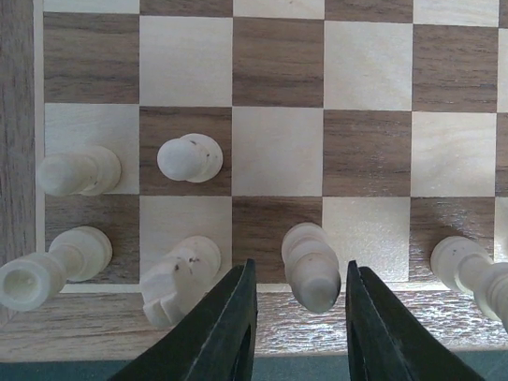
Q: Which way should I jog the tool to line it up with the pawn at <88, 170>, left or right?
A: left
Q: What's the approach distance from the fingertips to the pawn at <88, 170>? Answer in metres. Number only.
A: 0.020
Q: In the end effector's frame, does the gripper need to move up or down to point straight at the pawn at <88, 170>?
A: up
